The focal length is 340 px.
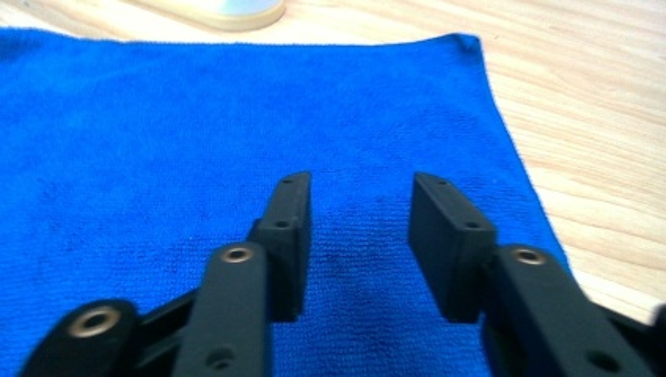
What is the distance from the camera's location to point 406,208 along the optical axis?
6.20 inches

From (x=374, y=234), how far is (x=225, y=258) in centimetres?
9.1

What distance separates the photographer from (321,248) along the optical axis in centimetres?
14.5

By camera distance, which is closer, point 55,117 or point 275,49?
point 55,117

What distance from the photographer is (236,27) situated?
0.229 m

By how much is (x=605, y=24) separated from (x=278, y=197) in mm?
320

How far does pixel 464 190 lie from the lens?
163 millimetres

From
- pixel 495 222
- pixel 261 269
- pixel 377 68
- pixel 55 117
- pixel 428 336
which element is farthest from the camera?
pixel 377 68

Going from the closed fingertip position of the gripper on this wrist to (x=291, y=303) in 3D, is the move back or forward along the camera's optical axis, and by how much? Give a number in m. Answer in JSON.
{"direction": "back", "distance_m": 0.035}

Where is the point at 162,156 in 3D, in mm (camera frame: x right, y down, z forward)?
(-83, -16, 166)

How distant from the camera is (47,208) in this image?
0.482 feet

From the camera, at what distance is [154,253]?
14.1 cm

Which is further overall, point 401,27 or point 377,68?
point 401,27

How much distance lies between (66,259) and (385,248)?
130 millimetres

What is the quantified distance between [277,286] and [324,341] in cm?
6.2

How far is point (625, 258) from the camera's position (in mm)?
147

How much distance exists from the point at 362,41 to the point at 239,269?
208 mm

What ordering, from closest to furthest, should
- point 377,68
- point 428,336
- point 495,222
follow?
point 428,336 → point 495,222 → point 377,68

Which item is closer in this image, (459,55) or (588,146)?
(588,146)

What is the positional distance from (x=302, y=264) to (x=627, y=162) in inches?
7.78

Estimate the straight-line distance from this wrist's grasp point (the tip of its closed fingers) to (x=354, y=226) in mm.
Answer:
41

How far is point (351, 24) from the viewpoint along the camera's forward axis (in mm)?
246

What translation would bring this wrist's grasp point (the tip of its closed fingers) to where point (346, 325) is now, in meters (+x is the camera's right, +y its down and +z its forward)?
(-0.004, 0.046, 0.017)

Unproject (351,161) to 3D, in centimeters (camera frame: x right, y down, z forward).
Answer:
(0.9, -1.4, 17.1)

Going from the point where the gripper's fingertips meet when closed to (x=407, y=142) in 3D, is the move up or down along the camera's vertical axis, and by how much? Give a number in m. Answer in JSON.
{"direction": "up", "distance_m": 0.031}

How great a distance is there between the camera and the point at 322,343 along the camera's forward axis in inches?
4.95

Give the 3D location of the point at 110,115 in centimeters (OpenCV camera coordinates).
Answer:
(-11.6, -3.8, 17.7)
